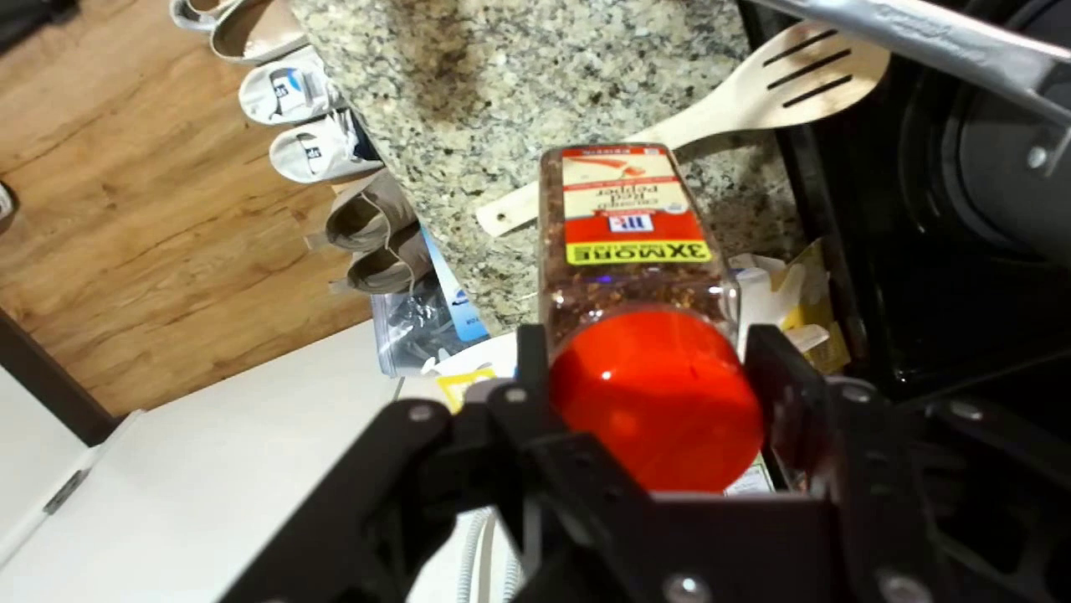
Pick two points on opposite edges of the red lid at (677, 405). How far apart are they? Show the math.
Physical span ≈ 5.2 cm
Endpoints: (583, 329), (749, 464)
Apparent span = √((749 − 583)² + (464 − 329)²) = 214 px
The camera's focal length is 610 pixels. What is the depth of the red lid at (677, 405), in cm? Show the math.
Distance = focal length × physical span / apparent span = 610 × 5.2 / 214 = 14.8 cm
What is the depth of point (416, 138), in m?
0.47
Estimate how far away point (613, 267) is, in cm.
17.4
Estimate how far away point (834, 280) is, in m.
0.47
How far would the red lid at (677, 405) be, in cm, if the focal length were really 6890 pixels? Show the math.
Distance = focal length × physical span / apparent span = 6890 × 5.2 / 214 = 167.4 cm
